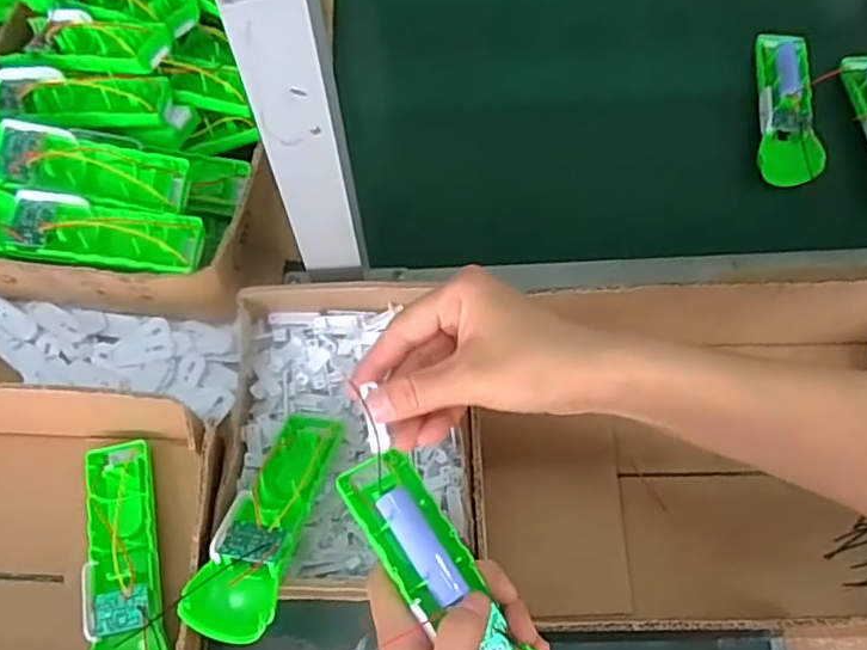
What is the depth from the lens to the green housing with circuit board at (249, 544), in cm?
43.2
